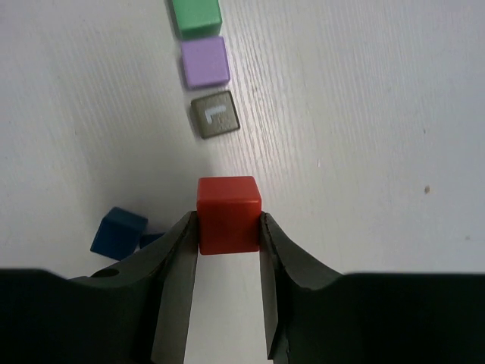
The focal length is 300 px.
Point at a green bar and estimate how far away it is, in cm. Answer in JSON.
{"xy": [199, 18], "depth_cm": 19.5}
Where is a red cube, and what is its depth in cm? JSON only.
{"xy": [228, 200], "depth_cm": 13.8}
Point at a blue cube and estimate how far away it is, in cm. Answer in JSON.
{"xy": [122, 227], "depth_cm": 21.9}
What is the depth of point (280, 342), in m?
0.080
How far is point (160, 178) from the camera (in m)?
0.243
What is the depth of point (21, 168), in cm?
22.7
